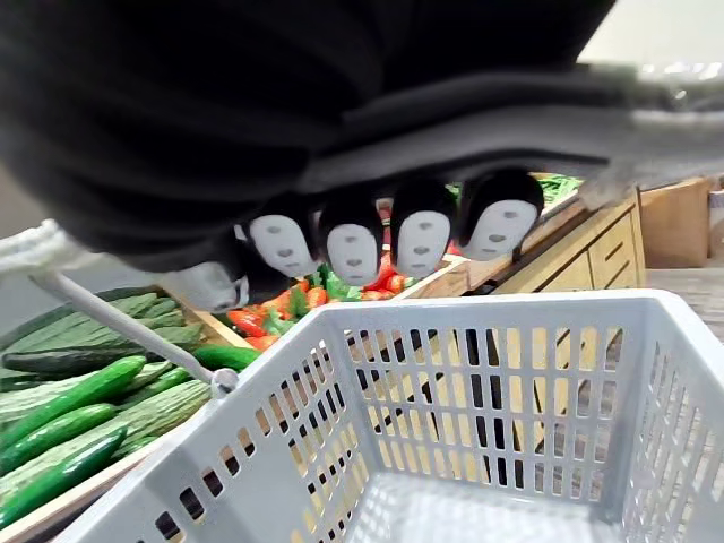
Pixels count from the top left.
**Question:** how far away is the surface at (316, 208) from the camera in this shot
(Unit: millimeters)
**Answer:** around 81mm

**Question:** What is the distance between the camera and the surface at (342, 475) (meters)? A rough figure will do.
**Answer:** around 0.30m

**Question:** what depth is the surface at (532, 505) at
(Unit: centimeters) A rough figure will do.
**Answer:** around 28cm

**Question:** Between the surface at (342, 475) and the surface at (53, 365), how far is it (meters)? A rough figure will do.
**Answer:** around 0.57m

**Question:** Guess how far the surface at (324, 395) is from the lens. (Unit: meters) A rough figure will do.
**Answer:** around 0.29m

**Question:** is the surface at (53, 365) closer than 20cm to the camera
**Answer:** no

